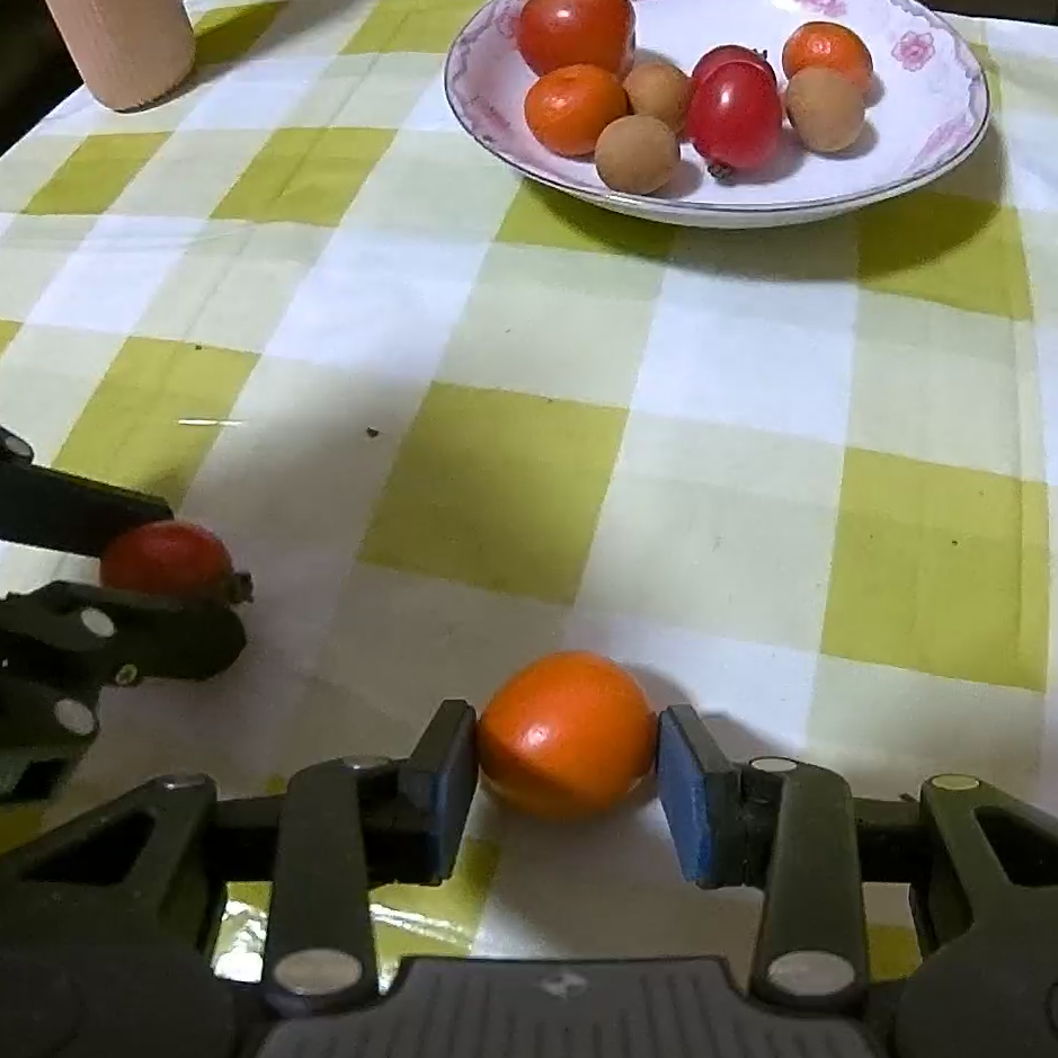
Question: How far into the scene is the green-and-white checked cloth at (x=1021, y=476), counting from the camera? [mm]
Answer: Roughly 194mm from the viewpoint.

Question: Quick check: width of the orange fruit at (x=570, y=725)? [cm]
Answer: I'd put it at 3.0cm.

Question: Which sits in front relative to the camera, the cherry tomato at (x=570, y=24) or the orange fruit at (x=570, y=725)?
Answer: Should be the orange fruit.

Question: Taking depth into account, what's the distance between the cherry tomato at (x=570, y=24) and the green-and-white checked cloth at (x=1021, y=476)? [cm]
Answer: The distance is about 20.0cm.

